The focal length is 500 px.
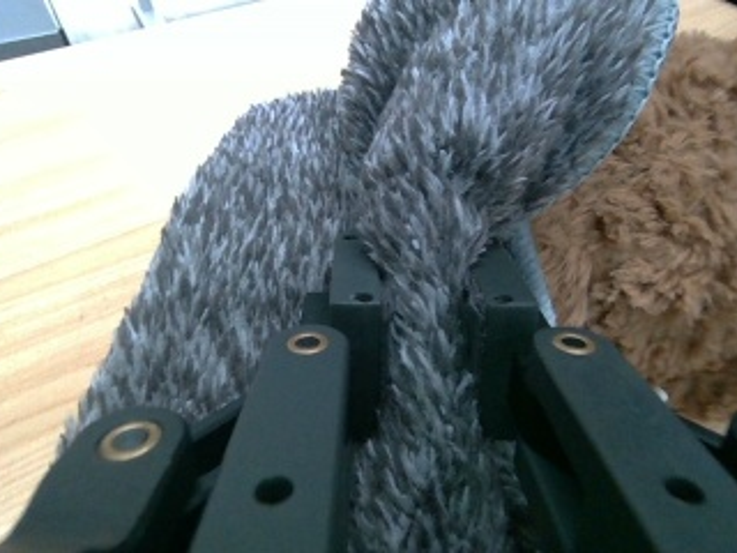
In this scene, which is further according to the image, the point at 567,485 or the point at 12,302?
the point at 12,302

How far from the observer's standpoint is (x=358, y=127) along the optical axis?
0.380 feet

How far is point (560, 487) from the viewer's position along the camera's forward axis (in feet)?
0.214

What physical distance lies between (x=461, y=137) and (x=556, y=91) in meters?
0.021

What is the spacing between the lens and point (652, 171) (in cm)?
15.6

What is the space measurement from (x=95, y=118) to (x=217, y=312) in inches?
10.15

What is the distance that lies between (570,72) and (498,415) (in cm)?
6.6

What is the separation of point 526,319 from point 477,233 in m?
0.021

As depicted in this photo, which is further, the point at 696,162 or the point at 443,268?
the point at 696,162

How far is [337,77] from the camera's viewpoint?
0.343 metres

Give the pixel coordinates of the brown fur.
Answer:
(698,231)

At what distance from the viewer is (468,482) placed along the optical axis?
7.9 cm

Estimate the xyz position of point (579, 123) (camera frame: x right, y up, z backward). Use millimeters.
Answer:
(42, 31, -99)

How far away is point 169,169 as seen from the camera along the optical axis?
0.281 m

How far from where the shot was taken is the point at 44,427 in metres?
0.191

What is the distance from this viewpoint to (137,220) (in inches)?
10.11

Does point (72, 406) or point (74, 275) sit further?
point (74, 275)

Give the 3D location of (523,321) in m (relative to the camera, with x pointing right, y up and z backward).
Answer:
(0.025, -0.007, -0.081)
